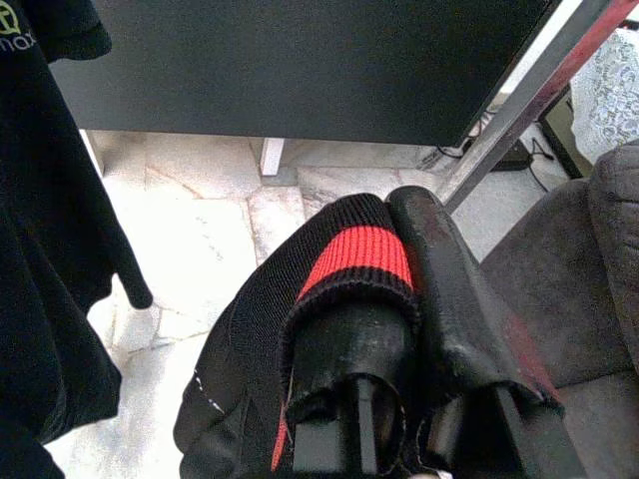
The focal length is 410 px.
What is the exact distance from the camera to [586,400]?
43.6 centimetres

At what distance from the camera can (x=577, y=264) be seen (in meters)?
0.461

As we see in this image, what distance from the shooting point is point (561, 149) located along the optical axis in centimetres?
121.6

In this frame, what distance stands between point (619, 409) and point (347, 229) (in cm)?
47.5

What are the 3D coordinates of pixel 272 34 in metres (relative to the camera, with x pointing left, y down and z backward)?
(0.067, -0.275, -0.566)

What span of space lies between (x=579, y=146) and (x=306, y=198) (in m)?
0.812

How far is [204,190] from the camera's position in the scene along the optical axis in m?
0.904

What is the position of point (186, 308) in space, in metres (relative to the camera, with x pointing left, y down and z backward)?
(0.250, 0.143, -0.758)

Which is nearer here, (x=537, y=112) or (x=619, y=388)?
(x=537, y=112)

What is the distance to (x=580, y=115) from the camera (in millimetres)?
1155

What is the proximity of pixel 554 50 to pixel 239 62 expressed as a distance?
443 mm

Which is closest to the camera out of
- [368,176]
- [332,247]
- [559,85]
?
[332,247]

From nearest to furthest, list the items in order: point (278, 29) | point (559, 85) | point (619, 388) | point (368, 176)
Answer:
point (559, 85) < point (619, 388) < point (278, 29) < point (368, 176)

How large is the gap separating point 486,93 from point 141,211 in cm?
71.2

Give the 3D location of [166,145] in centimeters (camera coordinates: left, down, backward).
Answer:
(35.9, -20.2, -94.6)

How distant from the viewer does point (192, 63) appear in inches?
22.99

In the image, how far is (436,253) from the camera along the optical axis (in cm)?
6.6

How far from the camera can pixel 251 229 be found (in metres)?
0.876

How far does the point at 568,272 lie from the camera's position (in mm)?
473

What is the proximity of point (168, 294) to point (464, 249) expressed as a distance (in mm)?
769

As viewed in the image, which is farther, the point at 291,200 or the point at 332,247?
the point at 291,200

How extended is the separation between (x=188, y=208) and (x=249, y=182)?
0.503ft

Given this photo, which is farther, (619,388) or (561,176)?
(561,176)
